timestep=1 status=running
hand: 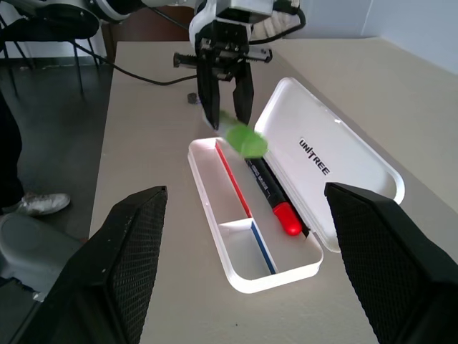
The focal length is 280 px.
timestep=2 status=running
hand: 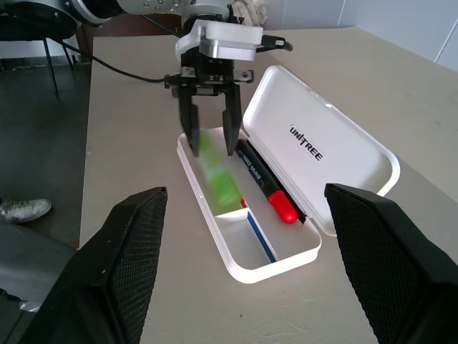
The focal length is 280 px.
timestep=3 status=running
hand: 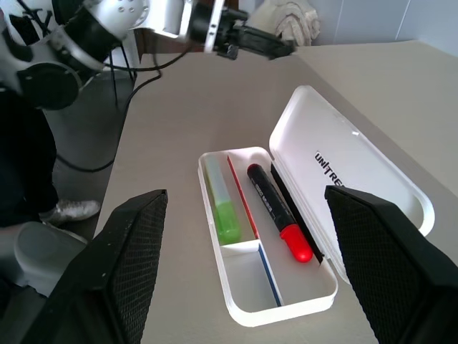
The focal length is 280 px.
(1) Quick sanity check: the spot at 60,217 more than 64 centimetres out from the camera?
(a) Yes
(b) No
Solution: a
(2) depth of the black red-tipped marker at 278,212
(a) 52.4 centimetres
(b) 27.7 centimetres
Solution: b
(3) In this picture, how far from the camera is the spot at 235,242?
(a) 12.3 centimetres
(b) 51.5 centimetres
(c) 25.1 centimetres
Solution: c
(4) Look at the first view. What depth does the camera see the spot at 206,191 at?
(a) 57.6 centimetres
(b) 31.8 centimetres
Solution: b
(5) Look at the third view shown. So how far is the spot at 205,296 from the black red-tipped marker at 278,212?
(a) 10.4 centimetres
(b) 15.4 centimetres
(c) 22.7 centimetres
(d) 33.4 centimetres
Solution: a
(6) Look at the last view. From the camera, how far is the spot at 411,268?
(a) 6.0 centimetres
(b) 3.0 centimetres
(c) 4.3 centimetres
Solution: a
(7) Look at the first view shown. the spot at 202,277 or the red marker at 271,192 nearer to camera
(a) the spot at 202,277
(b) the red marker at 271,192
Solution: a
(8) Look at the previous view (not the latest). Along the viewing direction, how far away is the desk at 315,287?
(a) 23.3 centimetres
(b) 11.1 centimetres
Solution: a
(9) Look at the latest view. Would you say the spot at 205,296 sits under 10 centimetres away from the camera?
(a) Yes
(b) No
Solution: b
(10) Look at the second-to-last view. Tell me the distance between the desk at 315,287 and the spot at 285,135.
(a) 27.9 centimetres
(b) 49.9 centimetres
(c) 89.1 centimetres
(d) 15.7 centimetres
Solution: d
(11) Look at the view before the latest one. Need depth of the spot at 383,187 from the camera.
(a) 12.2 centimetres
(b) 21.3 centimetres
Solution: b
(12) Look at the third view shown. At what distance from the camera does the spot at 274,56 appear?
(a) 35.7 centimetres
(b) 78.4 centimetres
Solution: a
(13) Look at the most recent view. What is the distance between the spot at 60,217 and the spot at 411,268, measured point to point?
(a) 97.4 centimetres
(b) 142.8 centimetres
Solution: b
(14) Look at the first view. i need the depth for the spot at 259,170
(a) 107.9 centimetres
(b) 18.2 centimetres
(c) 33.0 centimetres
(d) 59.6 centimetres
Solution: c
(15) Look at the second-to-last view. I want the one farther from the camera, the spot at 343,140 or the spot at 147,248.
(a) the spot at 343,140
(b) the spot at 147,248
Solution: a
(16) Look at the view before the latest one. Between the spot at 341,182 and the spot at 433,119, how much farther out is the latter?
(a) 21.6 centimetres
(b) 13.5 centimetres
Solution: a
